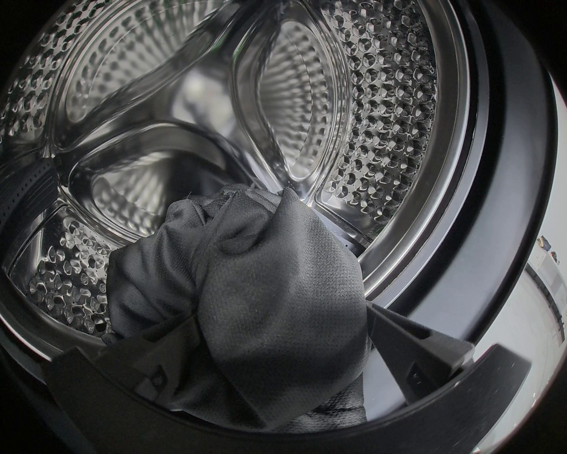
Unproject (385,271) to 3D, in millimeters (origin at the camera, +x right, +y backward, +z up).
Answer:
(73, -95, -32)

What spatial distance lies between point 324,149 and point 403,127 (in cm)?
16.3

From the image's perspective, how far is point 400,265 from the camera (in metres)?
0.091

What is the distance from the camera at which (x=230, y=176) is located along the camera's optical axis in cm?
21.2

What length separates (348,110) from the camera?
232 mm

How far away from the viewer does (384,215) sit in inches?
8.17

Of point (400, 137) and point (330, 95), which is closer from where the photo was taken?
point (400, 137)

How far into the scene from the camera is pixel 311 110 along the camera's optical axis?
267 mm

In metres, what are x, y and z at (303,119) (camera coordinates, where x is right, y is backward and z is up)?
(0.042, -0.268, 0.216)

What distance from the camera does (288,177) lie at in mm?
280

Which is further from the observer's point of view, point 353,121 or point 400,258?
point 353,121

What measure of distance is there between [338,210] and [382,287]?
0.206 m

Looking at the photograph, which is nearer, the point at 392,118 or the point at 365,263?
the point at 365,263

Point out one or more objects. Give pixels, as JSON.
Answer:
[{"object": "drum", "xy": [295, 118]}, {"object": "bunched black garment", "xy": [278, 284]}]

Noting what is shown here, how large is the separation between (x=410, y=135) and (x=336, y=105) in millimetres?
161

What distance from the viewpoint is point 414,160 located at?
0.162m

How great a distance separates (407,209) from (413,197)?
0.012 metres

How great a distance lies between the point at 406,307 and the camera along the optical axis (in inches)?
3.12
